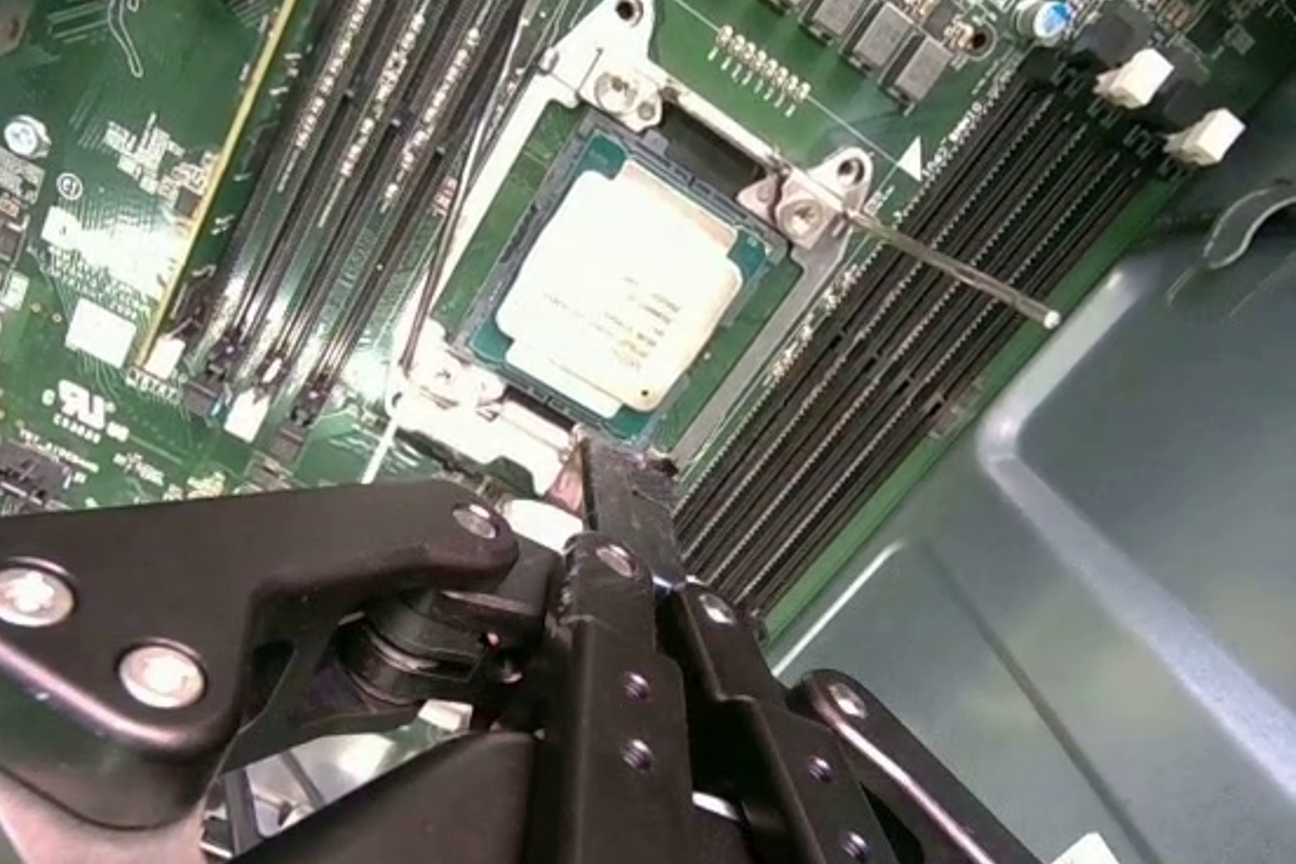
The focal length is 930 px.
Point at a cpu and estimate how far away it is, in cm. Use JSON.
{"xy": [623, 289], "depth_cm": 19.8}
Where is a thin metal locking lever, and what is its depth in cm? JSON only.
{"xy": [956, 268], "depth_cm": 19.9}
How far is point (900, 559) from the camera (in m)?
0.23
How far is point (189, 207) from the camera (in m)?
0.20
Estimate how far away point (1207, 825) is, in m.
0.14
